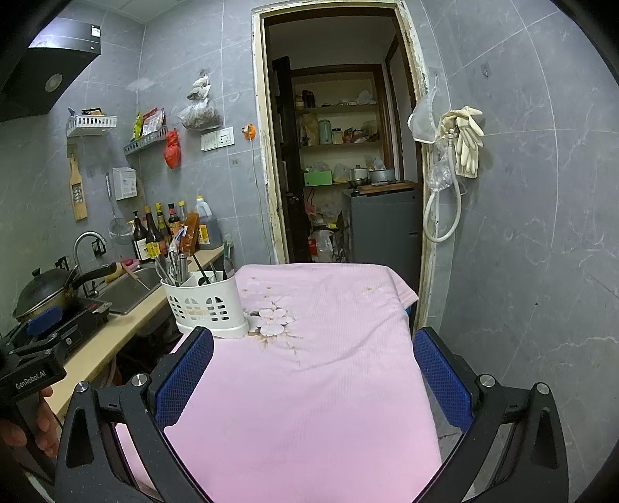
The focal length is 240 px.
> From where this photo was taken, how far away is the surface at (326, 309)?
520 millimetres
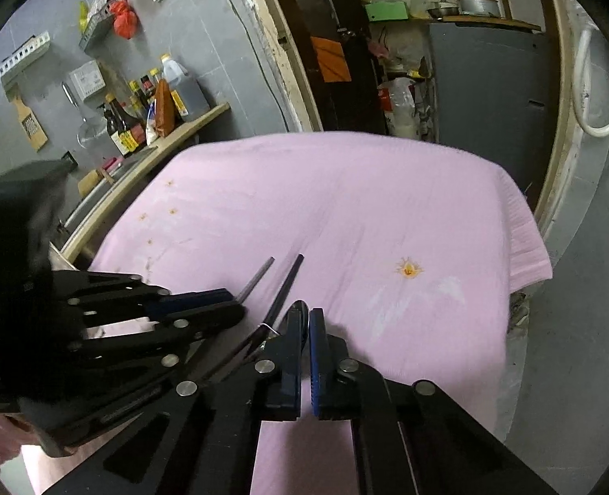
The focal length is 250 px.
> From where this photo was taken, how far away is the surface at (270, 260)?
174 millimetres
